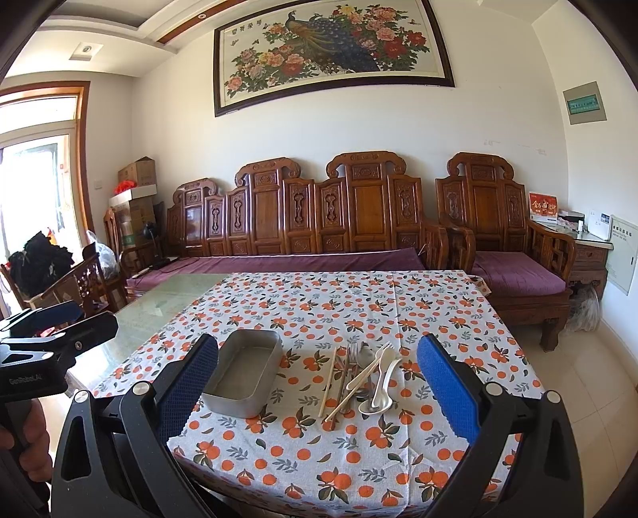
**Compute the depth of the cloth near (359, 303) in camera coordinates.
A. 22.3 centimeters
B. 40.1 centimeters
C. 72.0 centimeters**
C. 72.0 centimeters

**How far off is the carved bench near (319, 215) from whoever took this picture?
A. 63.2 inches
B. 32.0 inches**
A. 63.2 inches

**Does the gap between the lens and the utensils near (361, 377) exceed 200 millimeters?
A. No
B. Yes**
B. Yes

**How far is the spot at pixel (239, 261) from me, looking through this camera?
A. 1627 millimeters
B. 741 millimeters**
A. 1627 millimeters

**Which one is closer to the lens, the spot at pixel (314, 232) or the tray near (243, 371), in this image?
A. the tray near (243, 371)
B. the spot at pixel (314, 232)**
A. the tray near (243, 371)

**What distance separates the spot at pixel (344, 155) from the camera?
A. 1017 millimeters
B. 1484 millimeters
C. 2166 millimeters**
B. 1484 millimeters

